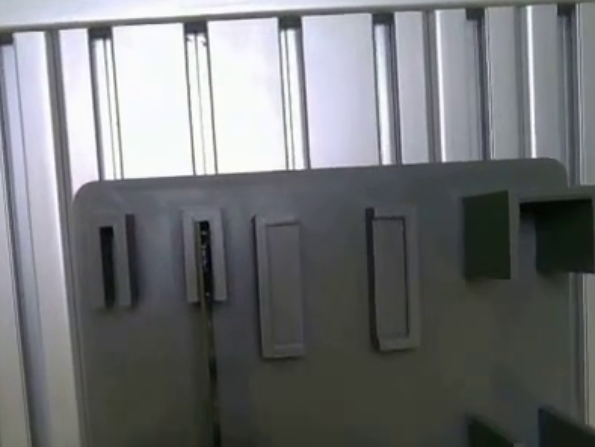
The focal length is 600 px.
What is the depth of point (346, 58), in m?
0.251
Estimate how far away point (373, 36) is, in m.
0.251
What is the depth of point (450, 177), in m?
0.248
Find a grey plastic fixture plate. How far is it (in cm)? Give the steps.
Location: (363, 348)
Opposite edges: (81, 409), (573, 384)
Apparent size = sqrt((573 - 81)^2 + (409 - 384)^2) = 493 px
Actual size: about 21.3 cm
Distance = focal length * actual size / apparent size = 600 * 21.3 / 493 = 25.9 cm
